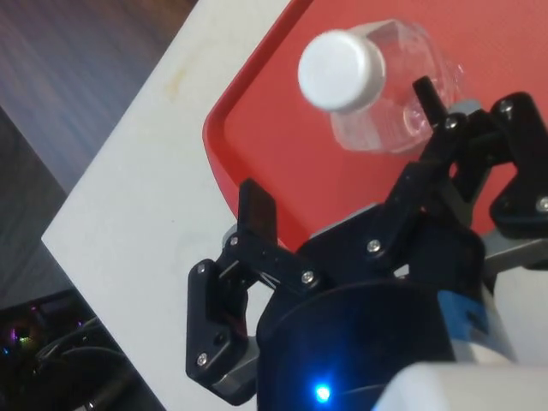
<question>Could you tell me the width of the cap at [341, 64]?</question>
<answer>1.4 in</answer>
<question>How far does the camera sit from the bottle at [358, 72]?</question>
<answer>7.9 in</answer>
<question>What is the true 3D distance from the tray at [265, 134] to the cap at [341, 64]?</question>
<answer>11.0 in</answer>
